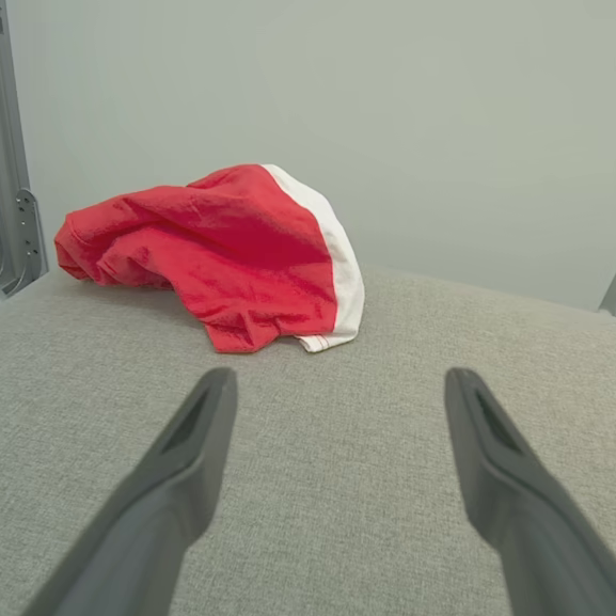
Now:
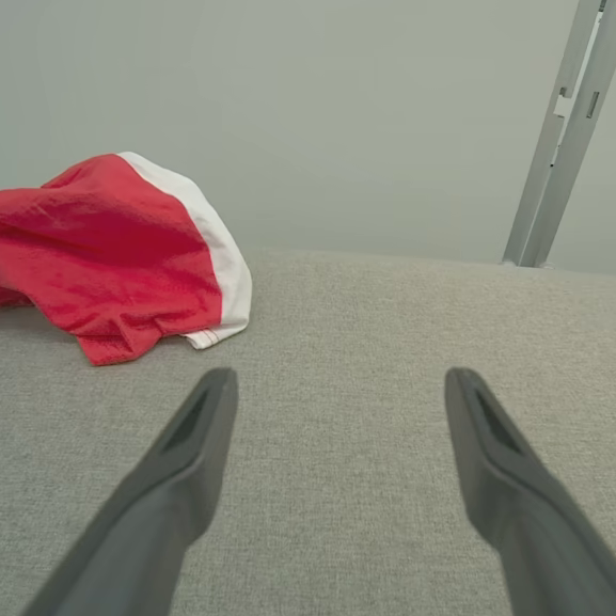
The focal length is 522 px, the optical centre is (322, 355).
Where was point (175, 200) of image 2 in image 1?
[309, 213]
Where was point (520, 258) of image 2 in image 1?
out of view
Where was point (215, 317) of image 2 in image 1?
[328, 325]
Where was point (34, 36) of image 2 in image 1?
[187, 44]
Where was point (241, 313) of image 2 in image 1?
[352, 324]
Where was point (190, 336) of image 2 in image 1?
[304, 339]
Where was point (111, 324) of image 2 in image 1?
[238, 317]
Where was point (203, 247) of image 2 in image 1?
[327, 259]
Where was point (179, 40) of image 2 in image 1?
[317, 60]
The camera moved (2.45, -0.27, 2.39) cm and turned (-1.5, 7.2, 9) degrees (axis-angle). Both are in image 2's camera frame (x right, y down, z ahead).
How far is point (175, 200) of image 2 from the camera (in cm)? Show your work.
In image 1: (309, 213)
Lens distortion: small
Corrected for the turn = (309, 213) rotated by (1.5, -7.2, -9) degrees = (219, 205)
Disparity in x = 219 - 175 = 44 px
Pixels from centre = 219 - 322 = -103 px
Depth = (focal length × move right - pixels from centre × move ahead) / disparity = (522 × 2.45 - (-103) × 2.39) / 44 = (1278.9 - (-246.17)) / 44 = 1525.07 / 44 = 34.7 cm
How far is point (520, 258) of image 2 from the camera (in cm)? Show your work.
In image 1: out of view, so can't triangulate
Depth by eye ≈ 85.4 cm
